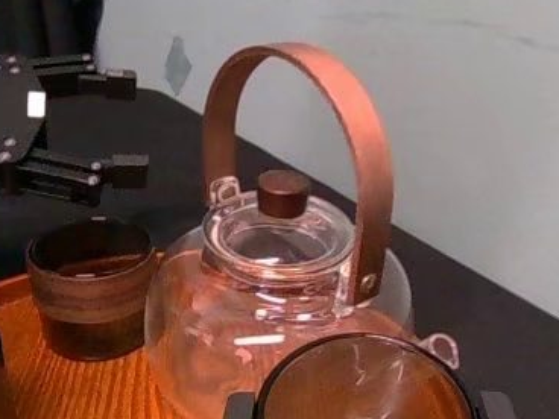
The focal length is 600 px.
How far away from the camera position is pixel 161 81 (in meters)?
0.869

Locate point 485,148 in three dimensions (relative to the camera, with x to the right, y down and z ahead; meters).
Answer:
(0.156, -0.047, 0.442)

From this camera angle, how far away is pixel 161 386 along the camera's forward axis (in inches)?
11.99

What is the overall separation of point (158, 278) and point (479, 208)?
0.263m

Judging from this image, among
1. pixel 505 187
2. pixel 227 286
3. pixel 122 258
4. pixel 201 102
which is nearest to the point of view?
pixel 227 286

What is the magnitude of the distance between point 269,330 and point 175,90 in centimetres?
62.1

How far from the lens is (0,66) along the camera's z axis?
36.1 cm

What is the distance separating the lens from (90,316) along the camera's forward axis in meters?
0.337

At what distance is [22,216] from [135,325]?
21.8 centimetres

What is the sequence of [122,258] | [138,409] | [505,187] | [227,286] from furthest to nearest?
[505,187] → [122,258] → [138,409] → [227,286]

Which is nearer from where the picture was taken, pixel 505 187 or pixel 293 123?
pixel 505 187

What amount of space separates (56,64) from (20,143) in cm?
7.9

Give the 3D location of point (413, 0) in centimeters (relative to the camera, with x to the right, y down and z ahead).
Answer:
(10.6, -16.5, 47.0)

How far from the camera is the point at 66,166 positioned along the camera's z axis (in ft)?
1.069

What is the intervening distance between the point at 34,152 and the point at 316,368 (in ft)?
0.694

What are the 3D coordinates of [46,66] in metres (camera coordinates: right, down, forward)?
(-0.139, -0.086, 0.380)

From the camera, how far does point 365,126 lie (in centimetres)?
24.2

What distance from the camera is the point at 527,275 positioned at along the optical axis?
43.3 cm

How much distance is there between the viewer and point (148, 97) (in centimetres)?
84.3

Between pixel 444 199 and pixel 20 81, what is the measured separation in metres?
0.317

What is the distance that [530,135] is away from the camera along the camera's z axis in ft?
1.339

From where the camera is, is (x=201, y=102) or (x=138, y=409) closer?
(x=138, y=409)
